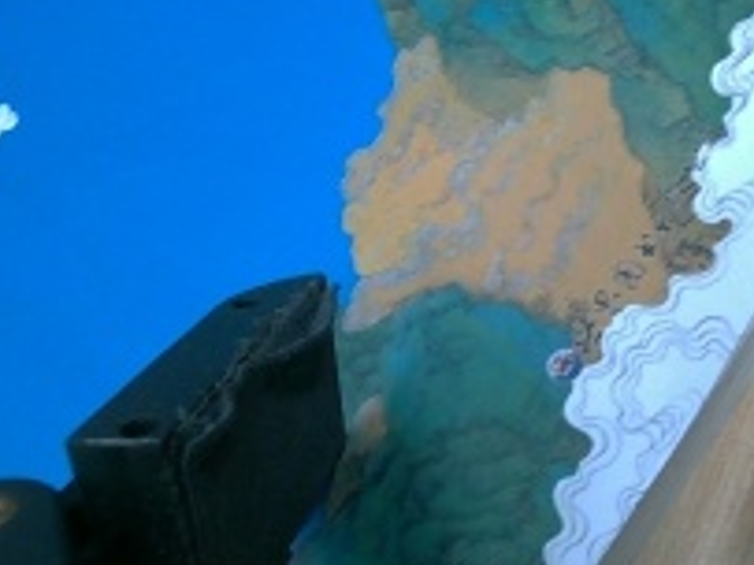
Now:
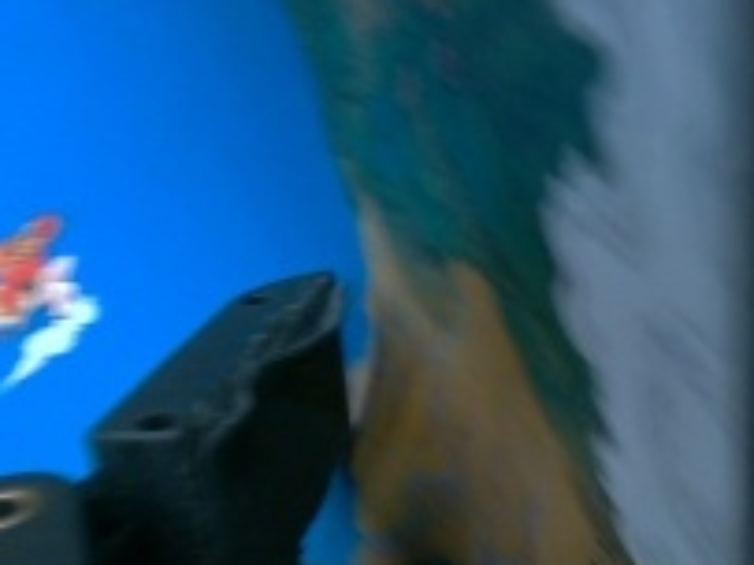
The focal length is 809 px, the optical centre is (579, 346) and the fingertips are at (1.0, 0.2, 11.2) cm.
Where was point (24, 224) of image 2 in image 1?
out of view
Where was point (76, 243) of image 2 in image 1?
out of view
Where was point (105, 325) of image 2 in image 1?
[27, 133]
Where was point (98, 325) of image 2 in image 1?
[16, 131]
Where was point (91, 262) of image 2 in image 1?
out of view
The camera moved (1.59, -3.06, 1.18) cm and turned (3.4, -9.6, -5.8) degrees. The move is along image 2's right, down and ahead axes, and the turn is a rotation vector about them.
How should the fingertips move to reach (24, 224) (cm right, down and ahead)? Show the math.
Same point in image 1: out of view, so can't triangulate
Depth by eye ~ 14.7 cm
Right of the camera = (x - centre x) * depth / focal length = (24 - 579) * 14.7 / 809 = -10.1 cm
Down from the camera = (y - centre y) * depth / focal length = (224 - 346) * 14.7 / 809 = -2.2 cm
From the fingertips = (right, down, depth) - fingertips = (-10.1, -2.2, 14.7) - (1.0, 0.2, 11.2) = (-11.1, -2.4, 3.5) cm
Between the fingers? no
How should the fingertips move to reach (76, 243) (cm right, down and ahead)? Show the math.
Same point in image 1: out of view, so can't triangulate
Depth by eye ~ 14.3 cm
Right of the camera = (x - centre x) * depth / focal length = (76 - 579) * 14.3 / 809 = -8.9 cm
Down from the camera = (y - centre y) * depth / focal length = (243 - 346) * 14.3 / 809 = -1.8 cm
From the fingertips = (right, down, depth) - fingertips = (-8.9, -1.8, 14.3) - (1.0, 0.2, 11.2) = (-9.9, -2.0, 3.1) cm
Between the fingers? no
